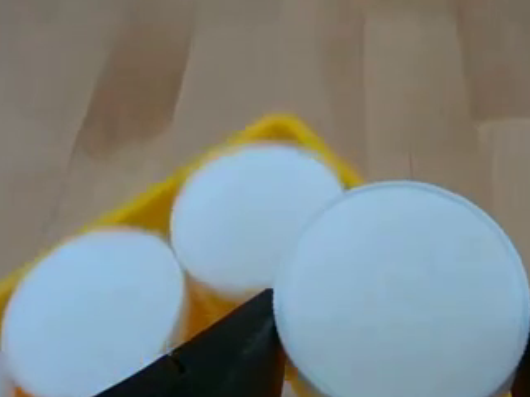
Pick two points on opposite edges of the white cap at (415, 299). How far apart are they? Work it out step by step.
Physical span ≈ 4.3 cm
Edge pixels: (304, 379), (505, 236)
Span in pixels = √((505 − 304)² + (379 − 236)²) = 247 px
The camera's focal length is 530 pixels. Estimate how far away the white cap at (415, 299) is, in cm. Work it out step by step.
Depth = focal length × physical span ÷ span in pixels = 530 × 4.3 ÷ 247 = 9.2 cm
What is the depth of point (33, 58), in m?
0.296
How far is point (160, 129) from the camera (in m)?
0.252
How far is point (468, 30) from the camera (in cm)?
26.3
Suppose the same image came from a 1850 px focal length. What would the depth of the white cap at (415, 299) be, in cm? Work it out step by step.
Depth = focal length × physical span ÷ span in pixels = 1850 × 4.3 ÷ 247 = 32.2 cm
